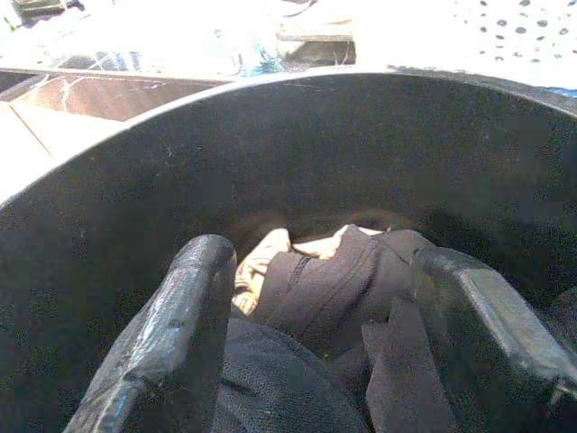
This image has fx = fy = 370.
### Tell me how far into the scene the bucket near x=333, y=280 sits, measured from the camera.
24.8 cm.

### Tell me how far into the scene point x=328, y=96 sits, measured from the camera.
23.5 cm.

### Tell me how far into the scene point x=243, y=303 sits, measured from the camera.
28.1 cm.

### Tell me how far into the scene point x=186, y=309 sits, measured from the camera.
6.6 cm.

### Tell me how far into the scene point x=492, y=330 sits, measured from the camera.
6.4 cm.

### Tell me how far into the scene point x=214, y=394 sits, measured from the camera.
7.3 cm.

